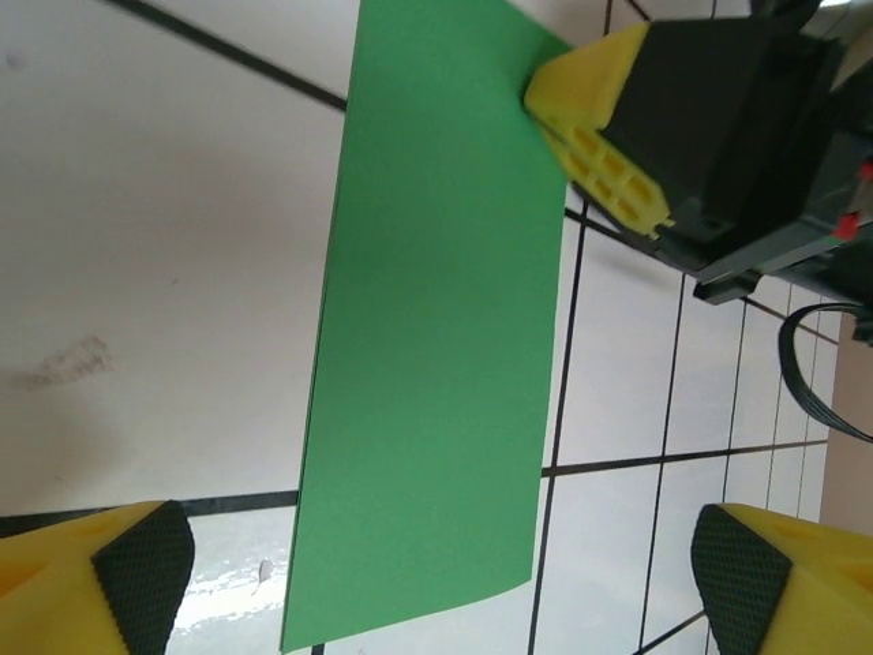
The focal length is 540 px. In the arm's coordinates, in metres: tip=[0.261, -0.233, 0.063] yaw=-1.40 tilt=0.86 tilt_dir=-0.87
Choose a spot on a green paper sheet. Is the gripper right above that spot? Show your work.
Green paper sheet: at (419, 485)
Spot straight below the gripper: (284, 459)
Gap right in the image ≈ 0.044 m
Gap up in the image ≈ -0.018 m
Image right, in the arm's axes = (cos(yaw), sin(yaw)) = (cos(-1.40), sin(-1.40)) = (0.170, -0.985)
Image up, in the arm's axes = (-sin(yaw), cos(yaw)) = (0.985, 0.170)
Move = gap right × image right + gap up × image up = 0.044 × (0.170, -0.985) + (-0.018) × (0.985, 0.170) = (-0.010, -0.046) m
Goal = tip + move = (0.261, -0.233) + (-0.010, -0.046) = (0.251, -0.279) m
Distance to move = √((-0.010)² + (-0.046)²) = 0.047 m
Lined up (within 0.02 m)? 0.047 ≥ 0.02, so no
